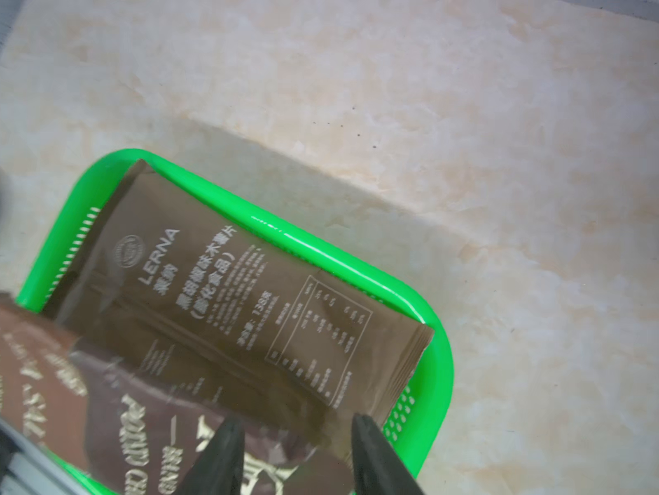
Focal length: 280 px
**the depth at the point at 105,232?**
220 mm.

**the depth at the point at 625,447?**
271 mm.

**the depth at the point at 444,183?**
317 mm.

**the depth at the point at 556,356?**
286 mm.

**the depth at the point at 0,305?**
124 mm.

